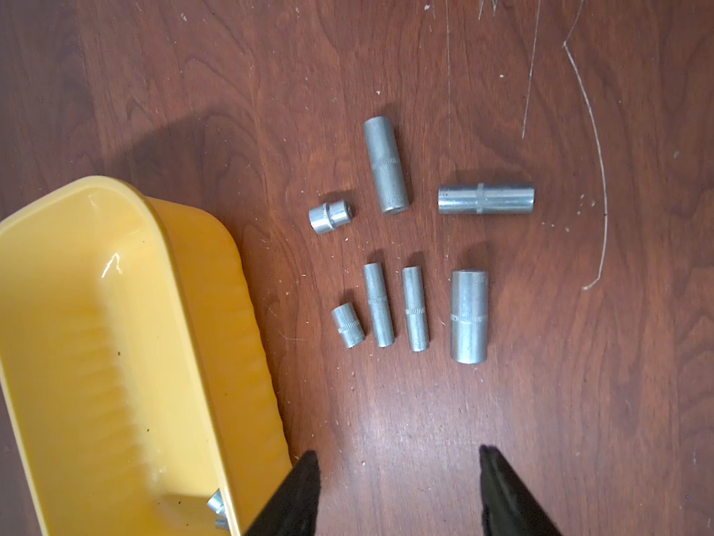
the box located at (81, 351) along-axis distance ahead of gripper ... 5.3 inches.
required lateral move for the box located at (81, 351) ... Left.
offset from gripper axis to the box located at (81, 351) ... Left 9.8 inches / down 2.5 inches.
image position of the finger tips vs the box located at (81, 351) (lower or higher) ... Lower.
